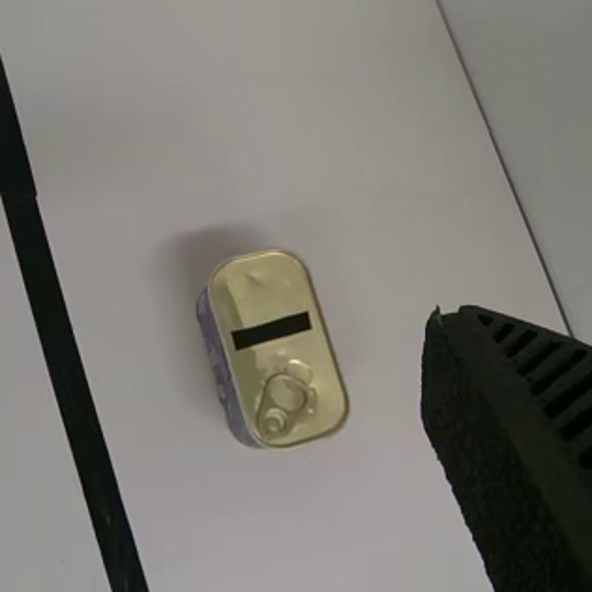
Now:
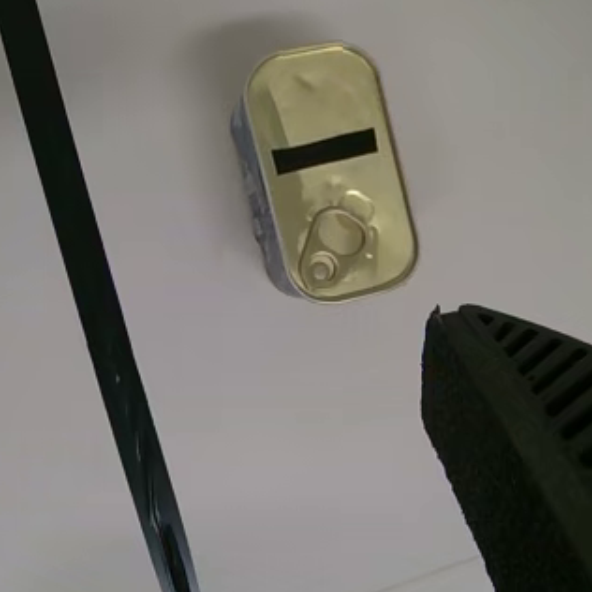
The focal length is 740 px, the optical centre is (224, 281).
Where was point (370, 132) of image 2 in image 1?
[305, 314]
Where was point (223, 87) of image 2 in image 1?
[189, 282]
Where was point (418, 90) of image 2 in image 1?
[341, 280]
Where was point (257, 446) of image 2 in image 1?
[228, 579]
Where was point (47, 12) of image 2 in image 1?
[51, 229]
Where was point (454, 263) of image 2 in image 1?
[380, 415]
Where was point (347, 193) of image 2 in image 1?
[290, 362]
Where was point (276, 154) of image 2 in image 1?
[234, 334]
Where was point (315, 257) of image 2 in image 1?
[269, 413]
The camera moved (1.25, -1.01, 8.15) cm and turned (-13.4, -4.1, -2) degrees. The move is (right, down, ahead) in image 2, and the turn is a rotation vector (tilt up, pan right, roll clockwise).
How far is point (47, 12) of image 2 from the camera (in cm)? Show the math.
Same point in image 1: (51, 229)
Lens distortion: small
Corrected for the turn = (51, 229) rotated by (13.4, 4.1, 2) degrees = (105, 45)
Shift in x = 105 - 47 = 58 px
Pixels from centre = 105 - 224 = -119 px
Depth = (focal length * move right - pixels from centre * move ahead) / shift = (740 * 1.25 - (-119) * 8.15) / 58 = (925 - (-969.85)) / 58 = 1894.85 / 58 = 32.7 cm
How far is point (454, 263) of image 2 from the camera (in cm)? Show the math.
Same point in image 1: (380, 415)
Lens distortion: small
Corrected for the turn = (380, 415) rotated by (13.4, 4.1, 2) degrees = (432, 248)
Shift in x = 432 - 454 = -22 px
Pixels from centre = 432 - 224 = 208 px
Depth = (focal length * move right - pixels from centre * move ahead) / shift = (740 * 1.25 - 208 * 8.15) / (-22) = (925 - 1695.2) / (-22) = -770.2 / (-22) = 35.0 cm
